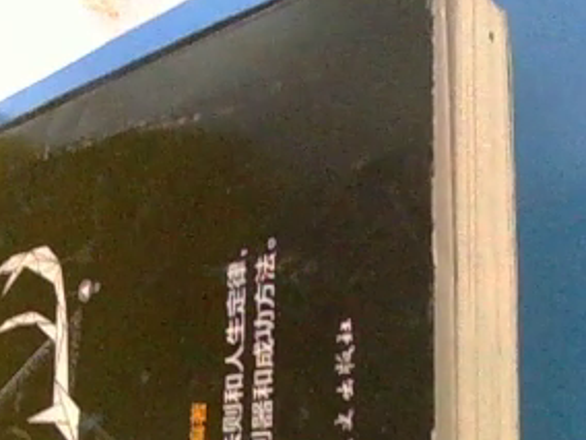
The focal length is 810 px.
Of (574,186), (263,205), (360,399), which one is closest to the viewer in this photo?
(360,399)

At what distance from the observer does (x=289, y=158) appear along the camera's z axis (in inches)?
4.74

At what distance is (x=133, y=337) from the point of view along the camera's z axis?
0.13 metres

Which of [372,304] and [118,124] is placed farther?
[118,124]

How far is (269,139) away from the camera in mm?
124

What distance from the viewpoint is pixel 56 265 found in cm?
15.6

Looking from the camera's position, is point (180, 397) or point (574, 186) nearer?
point (180, 397)

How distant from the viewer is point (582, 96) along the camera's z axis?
15.1 centimetres

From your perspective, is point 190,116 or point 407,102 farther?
point 190,116

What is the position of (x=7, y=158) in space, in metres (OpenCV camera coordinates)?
(-0.060, -0.013, 0.179)

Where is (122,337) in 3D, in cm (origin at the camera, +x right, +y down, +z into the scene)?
(-2.8, 2.0, 13.6)

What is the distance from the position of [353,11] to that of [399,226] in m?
0.04

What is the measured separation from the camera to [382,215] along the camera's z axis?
0.11 m

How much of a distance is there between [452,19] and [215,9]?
0.477 ft

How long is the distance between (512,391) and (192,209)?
0.190 ft

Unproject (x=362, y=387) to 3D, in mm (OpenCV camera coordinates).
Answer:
(9, 21, 100)

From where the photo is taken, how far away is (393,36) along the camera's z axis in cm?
11.3

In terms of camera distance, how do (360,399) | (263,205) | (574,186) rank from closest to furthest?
(360,399) < (263,205) < (574,186)

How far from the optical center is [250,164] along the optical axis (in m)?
0.13

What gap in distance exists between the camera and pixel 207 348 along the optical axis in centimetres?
12.1

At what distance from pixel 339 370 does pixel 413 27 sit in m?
0.05

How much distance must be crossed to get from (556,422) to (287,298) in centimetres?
5.4

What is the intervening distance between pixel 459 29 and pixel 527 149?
0.166ft
